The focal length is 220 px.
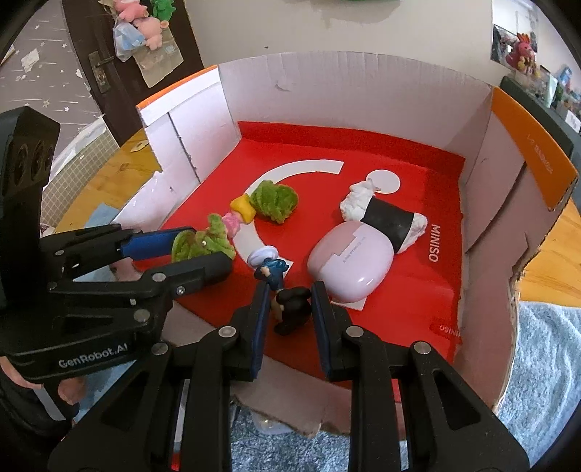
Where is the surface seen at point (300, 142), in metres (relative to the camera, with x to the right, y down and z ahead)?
(0.013, -0.098, 0.232)

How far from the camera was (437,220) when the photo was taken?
151 millimetres

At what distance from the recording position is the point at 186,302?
0.140 meters

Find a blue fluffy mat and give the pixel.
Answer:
[544, 362]

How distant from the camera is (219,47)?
3.403ft

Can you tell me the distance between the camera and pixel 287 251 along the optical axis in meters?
0.160

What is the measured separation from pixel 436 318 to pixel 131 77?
1.453 m

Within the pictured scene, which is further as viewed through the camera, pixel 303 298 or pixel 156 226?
pixel 156 226

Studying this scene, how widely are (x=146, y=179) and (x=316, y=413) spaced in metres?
0.344

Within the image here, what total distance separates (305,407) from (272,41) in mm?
1432

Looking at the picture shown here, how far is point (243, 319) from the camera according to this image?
0.085 metres

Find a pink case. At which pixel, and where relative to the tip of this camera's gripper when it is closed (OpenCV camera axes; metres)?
(350, 263), offset (0.033, -0.020, -0.010)

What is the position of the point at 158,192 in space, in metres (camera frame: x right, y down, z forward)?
(-0.124, -0.038, 0.187)

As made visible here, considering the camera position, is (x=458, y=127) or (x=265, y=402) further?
(x=458, y=127)

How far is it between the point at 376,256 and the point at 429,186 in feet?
0.358

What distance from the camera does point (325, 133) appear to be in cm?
21.1

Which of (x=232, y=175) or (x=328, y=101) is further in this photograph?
(x=232, y=175)

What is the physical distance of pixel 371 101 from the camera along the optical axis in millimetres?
166

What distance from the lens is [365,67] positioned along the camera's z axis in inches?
5.69
